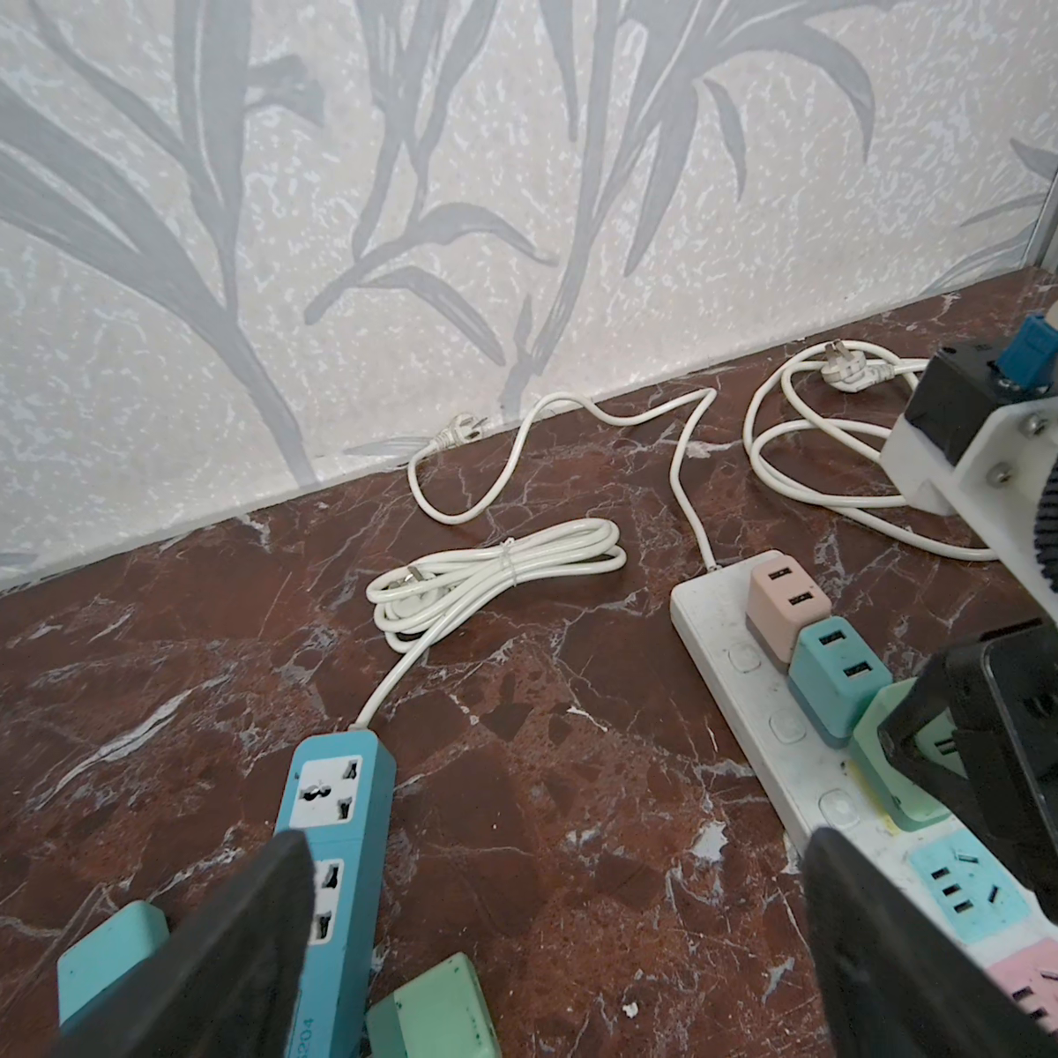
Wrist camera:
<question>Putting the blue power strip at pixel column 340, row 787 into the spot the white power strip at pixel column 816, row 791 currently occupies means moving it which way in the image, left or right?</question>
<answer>right</answer>
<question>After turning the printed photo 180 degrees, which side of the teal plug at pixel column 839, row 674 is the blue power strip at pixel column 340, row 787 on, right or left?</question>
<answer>right</answer>
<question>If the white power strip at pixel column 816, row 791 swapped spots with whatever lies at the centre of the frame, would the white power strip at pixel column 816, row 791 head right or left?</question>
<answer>left</answer>
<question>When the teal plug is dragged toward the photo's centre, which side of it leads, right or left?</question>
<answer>left</answer>
